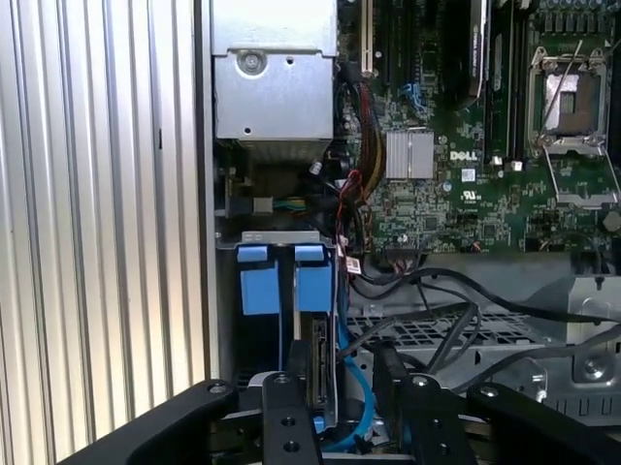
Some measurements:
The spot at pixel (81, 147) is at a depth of 355 mm.
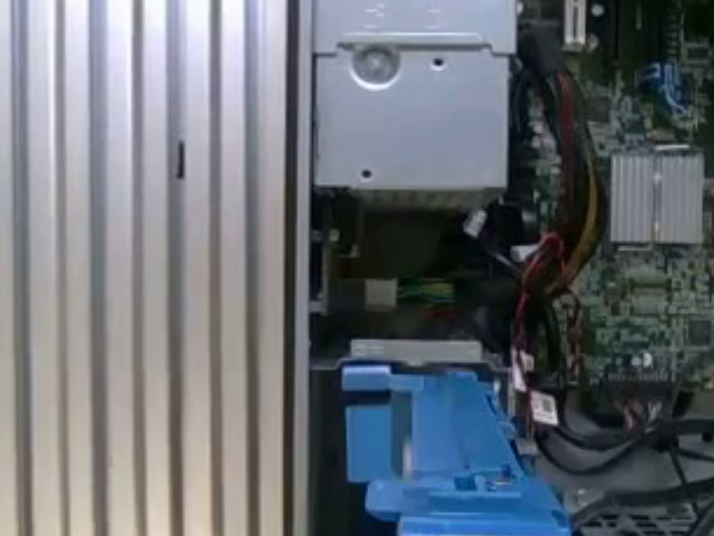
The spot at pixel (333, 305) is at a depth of 331 mm.
